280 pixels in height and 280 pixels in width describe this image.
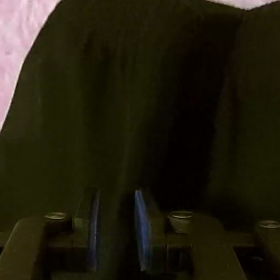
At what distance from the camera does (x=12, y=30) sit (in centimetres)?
41.7

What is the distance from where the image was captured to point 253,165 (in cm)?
14.9

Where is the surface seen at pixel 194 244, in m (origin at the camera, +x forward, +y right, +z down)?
(0.085, 0.012, 0.023)

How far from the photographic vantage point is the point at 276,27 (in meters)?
0.157

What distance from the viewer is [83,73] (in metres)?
0.190

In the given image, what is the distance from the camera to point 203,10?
16.8 cm

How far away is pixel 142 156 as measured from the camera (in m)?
0.164

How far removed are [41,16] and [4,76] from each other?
76 millimetres

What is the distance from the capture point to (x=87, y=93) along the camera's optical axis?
18.8 centimetres

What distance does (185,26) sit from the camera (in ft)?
0.544

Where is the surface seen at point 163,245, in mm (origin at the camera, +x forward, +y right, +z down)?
(91, 6, 24)

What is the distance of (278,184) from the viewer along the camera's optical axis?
143mm

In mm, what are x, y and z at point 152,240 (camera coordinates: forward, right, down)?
(93, 3, 24)
